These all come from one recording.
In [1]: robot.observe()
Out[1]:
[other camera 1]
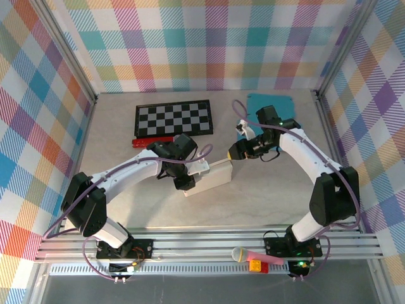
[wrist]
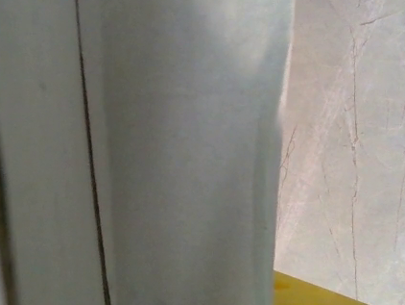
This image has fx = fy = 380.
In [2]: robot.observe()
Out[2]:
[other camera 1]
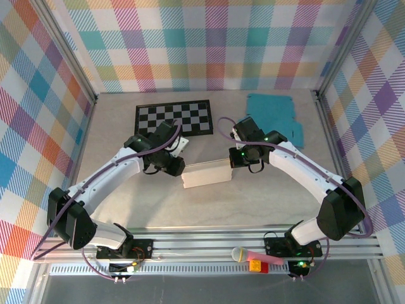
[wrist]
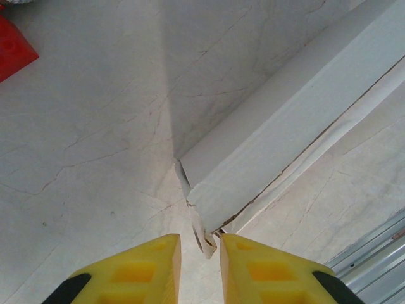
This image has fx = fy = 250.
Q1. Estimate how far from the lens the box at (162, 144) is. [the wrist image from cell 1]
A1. 2.3 inches

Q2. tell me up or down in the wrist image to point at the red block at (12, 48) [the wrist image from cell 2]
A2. up

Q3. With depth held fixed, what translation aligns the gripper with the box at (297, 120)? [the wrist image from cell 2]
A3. right by 2.0 inches, up by 1.2 inches

